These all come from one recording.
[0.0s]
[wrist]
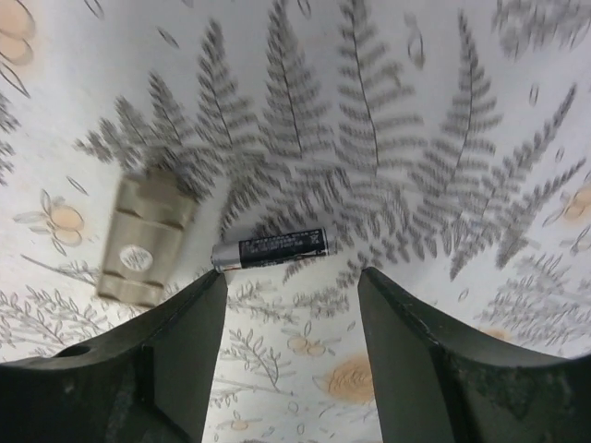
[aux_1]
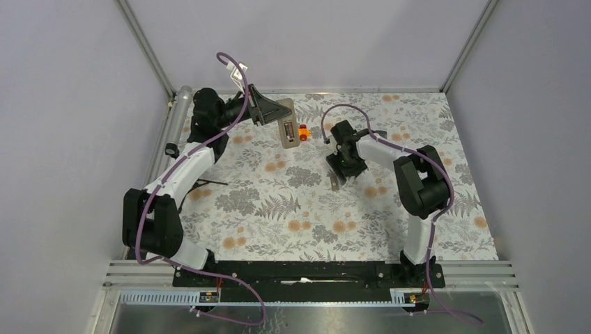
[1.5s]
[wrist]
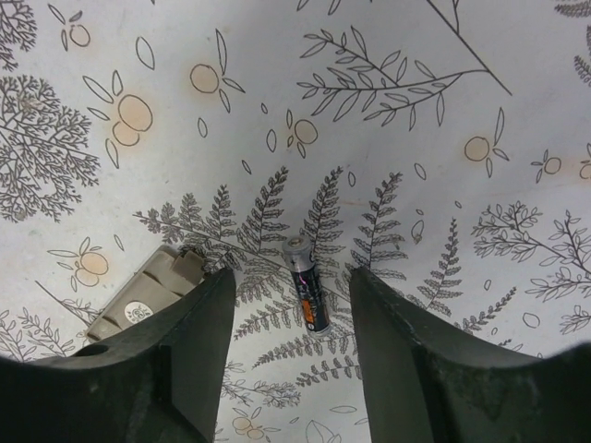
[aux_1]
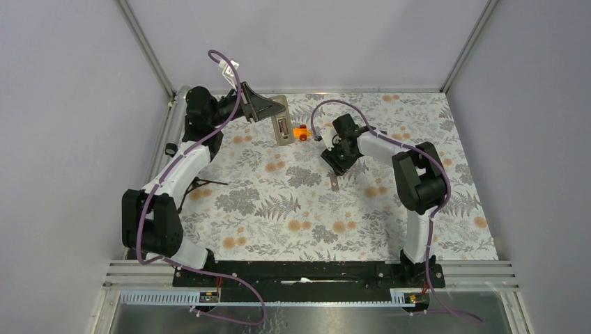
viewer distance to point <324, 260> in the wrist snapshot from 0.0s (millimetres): 149
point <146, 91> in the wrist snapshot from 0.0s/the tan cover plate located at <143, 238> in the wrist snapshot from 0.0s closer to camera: point <146, 91> in the wrist snapshot from 0.0s
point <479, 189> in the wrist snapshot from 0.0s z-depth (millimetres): 135
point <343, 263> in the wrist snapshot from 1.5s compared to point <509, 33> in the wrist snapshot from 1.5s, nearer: point <509, 33> in the wrist snapshot from 1.5s
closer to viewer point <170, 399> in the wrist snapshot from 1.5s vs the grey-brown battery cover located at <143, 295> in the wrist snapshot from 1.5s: point <170, 399> in the wrist snapshot from 1.5s
